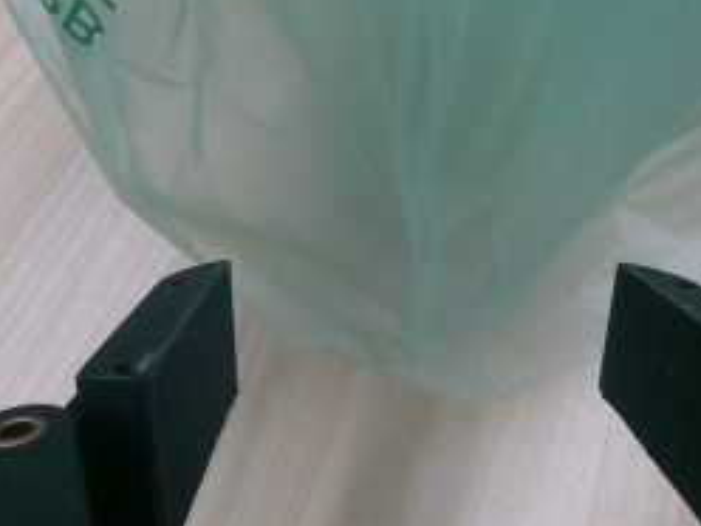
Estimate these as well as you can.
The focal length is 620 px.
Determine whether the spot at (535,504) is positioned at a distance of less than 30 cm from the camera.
Yes.
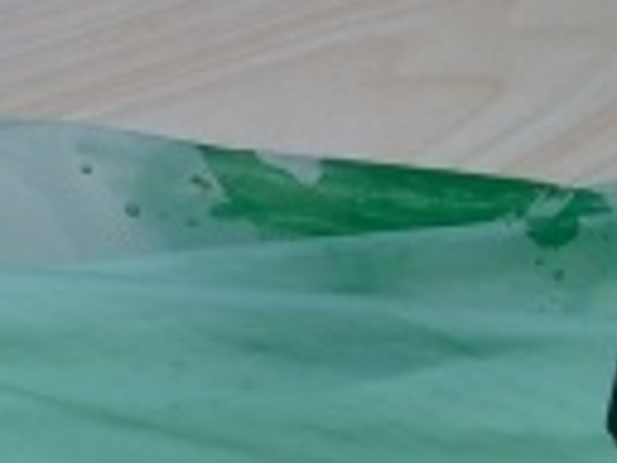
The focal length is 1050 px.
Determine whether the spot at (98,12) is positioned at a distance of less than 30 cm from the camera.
Yes.
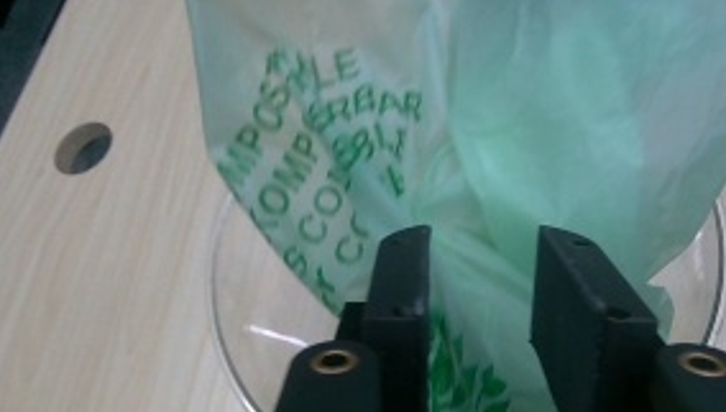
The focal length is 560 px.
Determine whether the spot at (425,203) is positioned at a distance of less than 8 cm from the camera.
No.
